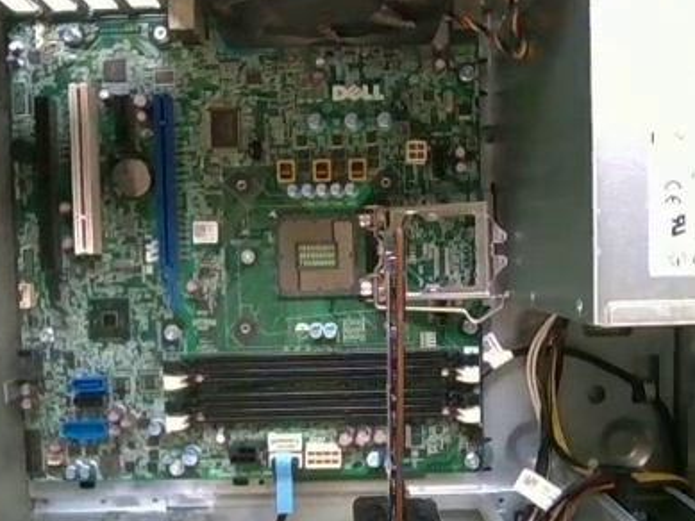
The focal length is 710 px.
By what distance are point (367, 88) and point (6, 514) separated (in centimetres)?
28.8

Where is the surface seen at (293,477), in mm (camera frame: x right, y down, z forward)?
(-29, 115, 368)

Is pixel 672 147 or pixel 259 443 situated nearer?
pixel 672 147

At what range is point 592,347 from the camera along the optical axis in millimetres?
383

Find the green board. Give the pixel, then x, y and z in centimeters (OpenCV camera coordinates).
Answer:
[236, 188], at (-5.8, -3.7, 37.3)

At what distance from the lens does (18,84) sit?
0.37m

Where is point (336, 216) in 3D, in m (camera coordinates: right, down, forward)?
(-0.006, -0.022, 0.372)

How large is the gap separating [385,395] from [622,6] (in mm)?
216

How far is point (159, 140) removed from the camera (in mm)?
364

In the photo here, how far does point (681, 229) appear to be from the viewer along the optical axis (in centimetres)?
23.1

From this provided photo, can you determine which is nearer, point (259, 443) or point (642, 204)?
point (642, 204)

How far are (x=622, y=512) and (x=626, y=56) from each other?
200mm

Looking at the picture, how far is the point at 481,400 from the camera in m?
0.37

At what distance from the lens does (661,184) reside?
0.23 metres

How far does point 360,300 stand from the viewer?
0.37 metres

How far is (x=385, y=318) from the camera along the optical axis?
1.222ft

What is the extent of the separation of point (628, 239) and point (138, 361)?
0.26 m

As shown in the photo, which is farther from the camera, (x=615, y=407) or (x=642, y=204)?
(x=615, y=407)
